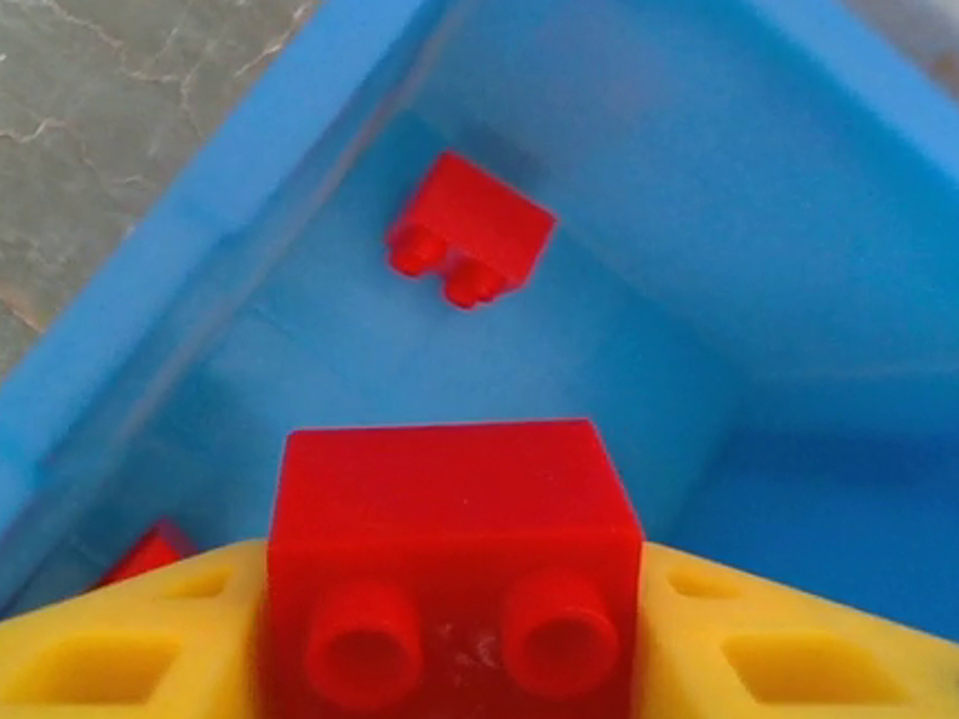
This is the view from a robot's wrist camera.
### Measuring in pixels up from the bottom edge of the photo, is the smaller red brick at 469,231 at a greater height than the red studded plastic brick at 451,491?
yes

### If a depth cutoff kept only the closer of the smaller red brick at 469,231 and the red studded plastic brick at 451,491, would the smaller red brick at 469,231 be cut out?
yes

